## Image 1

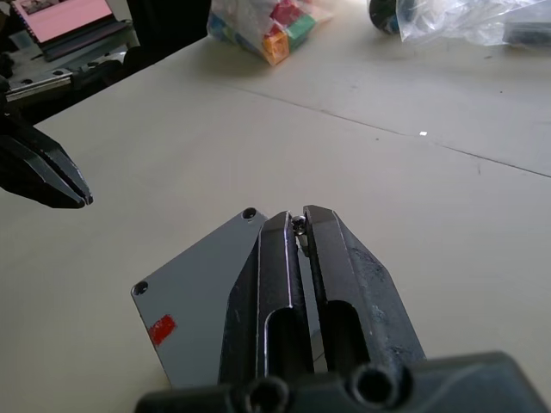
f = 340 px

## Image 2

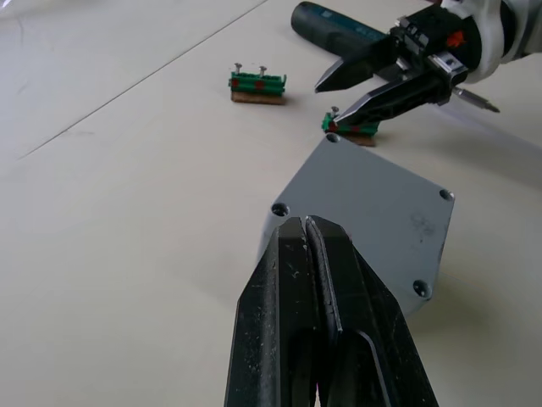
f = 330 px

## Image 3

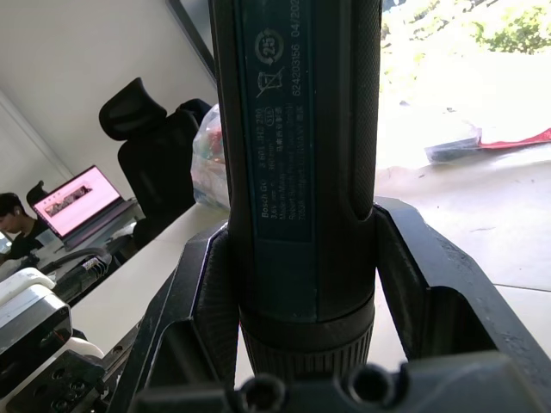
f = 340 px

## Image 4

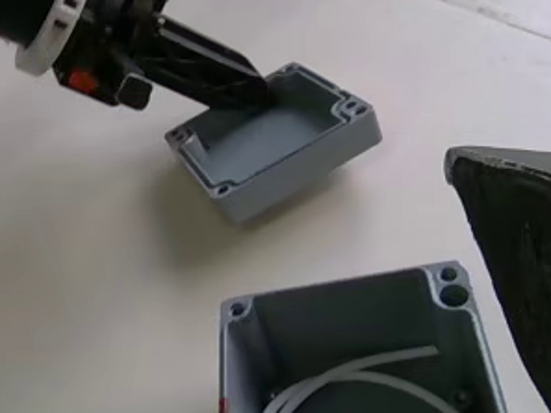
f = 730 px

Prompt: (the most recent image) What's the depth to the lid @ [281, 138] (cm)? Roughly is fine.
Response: 32 cm

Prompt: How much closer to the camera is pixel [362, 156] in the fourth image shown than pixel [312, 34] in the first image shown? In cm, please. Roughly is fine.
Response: 17 cm

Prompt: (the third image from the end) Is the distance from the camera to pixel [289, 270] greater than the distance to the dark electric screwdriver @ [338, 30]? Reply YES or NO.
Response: NO

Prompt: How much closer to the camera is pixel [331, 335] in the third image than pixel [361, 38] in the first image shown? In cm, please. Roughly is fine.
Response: 37 cm

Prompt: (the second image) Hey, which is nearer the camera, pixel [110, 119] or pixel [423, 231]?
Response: pixel [423, 231]

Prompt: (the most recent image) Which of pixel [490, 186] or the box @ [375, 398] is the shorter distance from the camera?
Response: pixel [490, 186]

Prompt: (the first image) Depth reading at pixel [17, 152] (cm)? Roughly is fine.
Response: 16 cm

